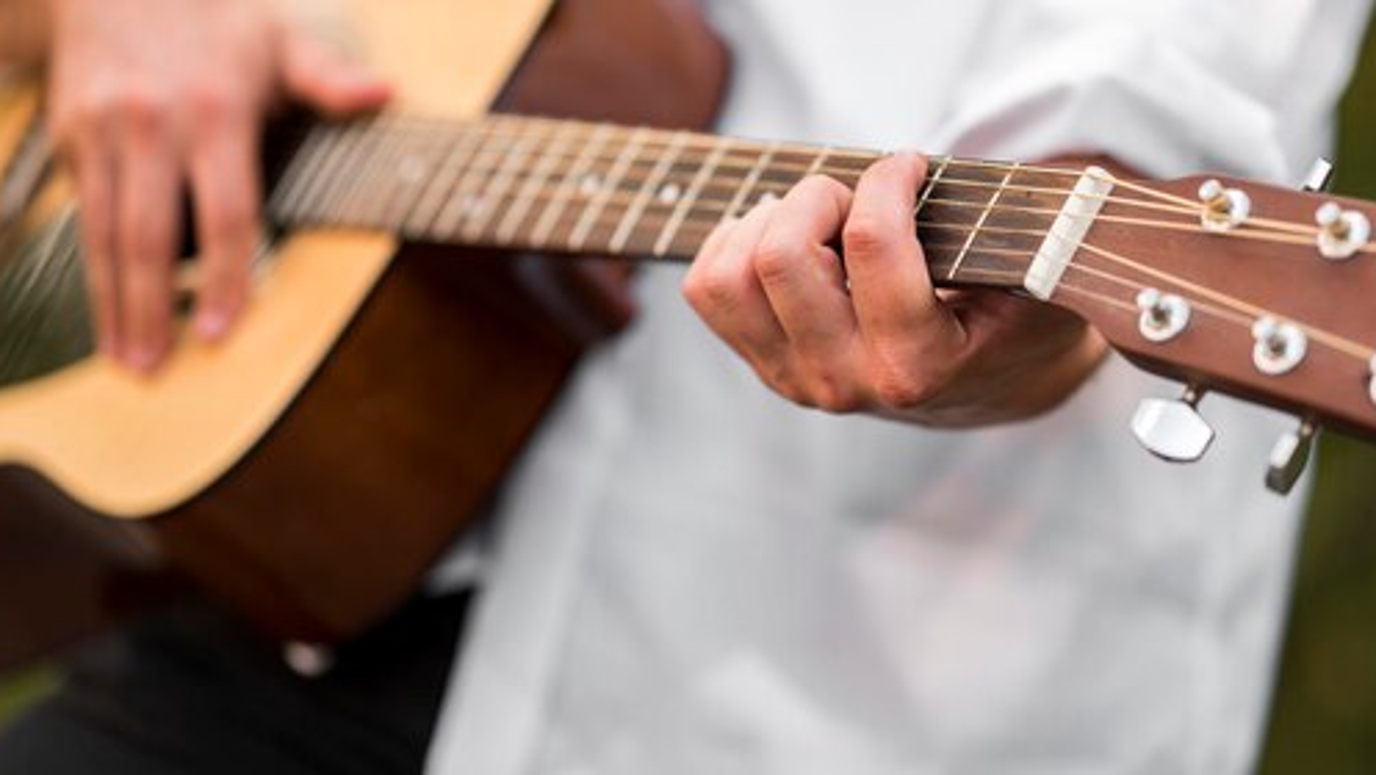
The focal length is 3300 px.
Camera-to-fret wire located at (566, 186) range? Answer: Close to 4.0ft.
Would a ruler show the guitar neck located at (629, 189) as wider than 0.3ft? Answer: No.
